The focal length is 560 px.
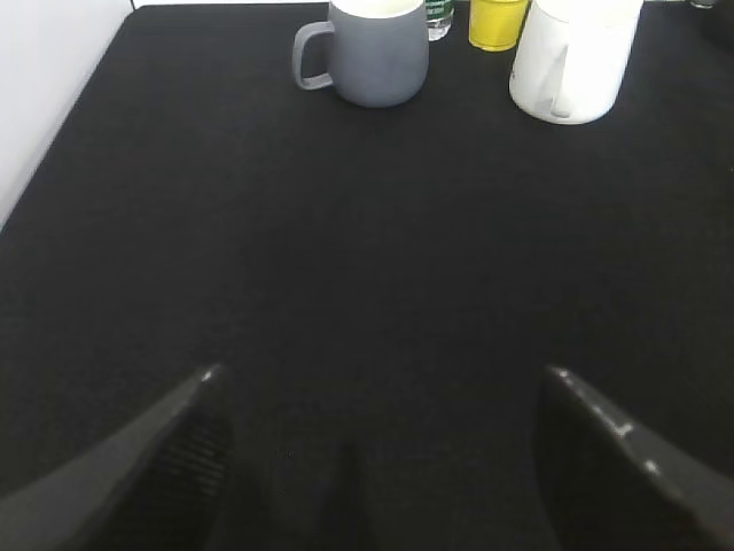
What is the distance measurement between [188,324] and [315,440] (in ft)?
0.360

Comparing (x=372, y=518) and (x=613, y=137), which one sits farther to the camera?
(x=613, y=137)

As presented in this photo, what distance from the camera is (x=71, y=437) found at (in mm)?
296

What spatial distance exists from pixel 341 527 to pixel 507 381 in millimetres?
117

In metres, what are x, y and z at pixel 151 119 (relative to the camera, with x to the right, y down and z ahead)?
(-0.183, -0.116, 0.483)

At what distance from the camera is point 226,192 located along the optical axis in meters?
0.421

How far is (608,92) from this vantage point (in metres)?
0.462

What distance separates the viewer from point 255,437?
294 millimetres

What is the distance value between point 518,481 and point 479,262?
0.466ft

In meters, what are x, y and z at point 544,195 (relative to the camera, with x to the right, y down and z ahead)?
(0.130, -0.045, 0.414)

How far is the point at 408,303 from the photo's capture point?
350 millimetres

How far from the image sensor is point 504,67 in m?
0.534

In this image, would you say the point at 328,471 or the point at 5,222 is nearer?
the point at 328,471

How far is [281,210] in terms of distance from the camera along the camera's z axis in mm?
407

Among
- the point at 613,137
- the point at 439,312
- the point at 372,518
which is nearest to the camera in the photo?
the point at 372,518

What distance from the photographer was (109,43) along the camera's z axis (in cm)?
58.0

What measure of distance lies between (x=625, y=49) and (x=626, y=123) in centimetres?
5.9

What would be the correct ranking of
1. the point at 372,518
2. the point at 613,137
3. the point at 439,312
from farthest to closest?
the point at 613,137
the point at 439,312
the point at 372,518

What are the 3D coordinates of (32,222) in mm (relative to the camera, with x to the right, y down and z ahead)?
(-236, -24, 403)

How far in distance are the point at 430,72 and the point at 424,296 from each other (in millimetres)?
265

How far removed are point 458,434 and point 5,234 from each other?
0.332 m

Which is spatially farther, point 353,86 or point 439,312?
point 353,86

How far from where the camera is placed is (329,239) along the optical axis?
0.388 m
